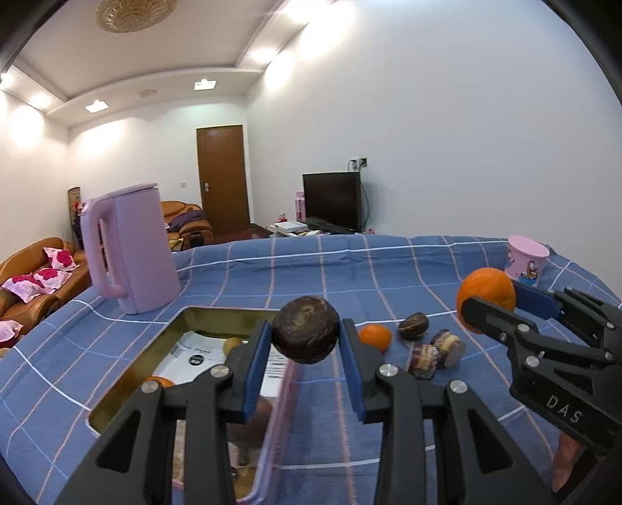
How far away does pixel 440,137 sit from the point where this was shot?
100.9 centimetres
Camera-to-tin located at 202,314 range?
27.0 centimetres
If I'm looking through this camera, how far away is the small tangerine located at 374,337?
23.3 centimetres
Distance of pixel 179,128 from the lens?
325.9 centimetres
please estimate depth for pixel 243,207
433.6 centimetres
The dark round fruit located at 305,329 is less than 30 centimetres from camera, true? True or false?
True
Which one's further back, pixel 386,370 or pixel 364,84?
Pixel 364,84
